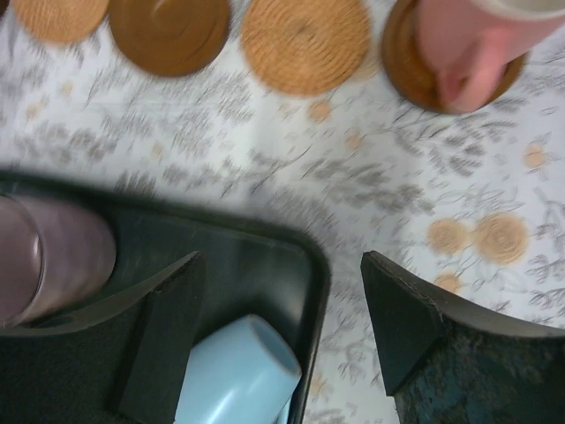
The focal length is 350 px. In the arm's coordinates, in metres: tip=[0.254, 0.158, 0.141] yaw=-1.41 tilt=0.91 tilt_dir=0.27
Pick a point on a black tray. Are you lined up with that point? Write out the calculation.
Black tray: pixel (311, 274)
Where the gripper would land if lowered straight down: (306, 244)
Error right in the image: about 0.002 m
Error up in the image: about -0.026 m
Image right, in the arm's axes = (cos(yaw), sin(yaw)) = (cos(-1.41), sin(-1.41)) = (0.160, -0.987)
Image up, in the arm's axes = (-sin(yaw), cos(yaw)) = (0.987, 0.160)
Move = error right * image right + error up * image up = 0.002 * (0.160, -0.987) + (-0.026) * (0.987, 0.160) = (-0.025, -0.006) m
Goal = tip + move = (0.254, 0.158) + (-0.025, -0.006) = (0.229, 0.152) m
Distance to move = sqrt((-0.025)^2 + (-0.006)^2) = 0.026 m
Lined up (within 0.02 m)? 0.026 >= 0.02, so no
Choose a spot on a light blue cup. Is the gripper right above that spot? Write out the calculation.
Light blue cup: pixel (233, 375)
Where the gripper would land if lowered straight down: (306, 244)
Error right in the image: about -0.044 m
Error up in the image: about -0.083 m
Image right, in the arm's axes = (cos(yaw), sin(yaw)) = (cos(-1.41), sin(-1.41)) = (0.160, -0.987)
Image up, in the arm's axes = (-sin(yaw), cos(yaw)) = (0.987, 0.160)
Move = error right * image right + error up * image up = -0.044 * (0.160, -0.987) + (-0.083) * (0.987, 0.160) = (-0.089, 0.030) m
Goal = tip + move = (0.254, 0.158) + (-0.089, 0.030) = (0.165, 0.188) m
Distance to move = sqrt((-0.089)^2 + 0.030^2) = 0.094 m
Lined up (within 0.02 m)? 0.094 >= 0.02, so no
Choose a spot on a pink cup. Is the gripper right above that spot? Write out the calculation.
Pink cup: pixel (468, 53)
Where the gripper would land if lowered straight down: (306, 244)
Error right in the image: about 0.102 m
Error up in the image: about 0.117 m
Image right, in the arm's axes = (cos(yaw), sin(yaw)) = (cos(-1.41), sin(-1.41)) = (0.160, -0.987)
Image up, in the arm's axes = (-sin(yaw), cos(yaw)) = (0.987, 0.160)
Move = error right * image right + error up * image up = 0.102 * (0.160, -0.987) + 0.117 * (0.987, 0.160) = (0.132, -0.082) m
Goal = tip + move = (0.254, 0.158) + (0.132, -0.082) = (0.386, 0.076) m
Distance to move = sqrt(0.132^2 + (-0.082)^2) = 0.155 m
Lined up (within 0.02 m)? 0.155 >= 0.02, so no
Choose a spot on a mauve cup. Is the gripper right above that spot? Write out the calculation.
Mauve cup: pixel (45, 257)
Where the gripper would land if lowered straight down: (306, 244)
Error right in the image: about -0.163 m
Error up in the image: about -0.006 m
Image right, in the arm's axes = (cos(yaw), sin(yaw)) = (cos(-1.41), sin(-1.41)) = (0.160, -0.987)
Image up, in the arm's axes = (-sin(yaw), cos(yaw)) = (0.987, 0.160)
Move = error right * image right + error up * image up = -0.163 * (0.160, -0.987) + (-0.006) * (0.987, 0.160) = (-0.032, 0.160) m
Goal = tip + move = (0.254, 0.158) + (-0.032, 0.160) = (0.222, 0.318) m
Distance to move = sqrt((-0.032)^2 + 0.160^2) = 0.163 m
Lined up (within 0.02 m)? 0.163 >= 0.02, so no
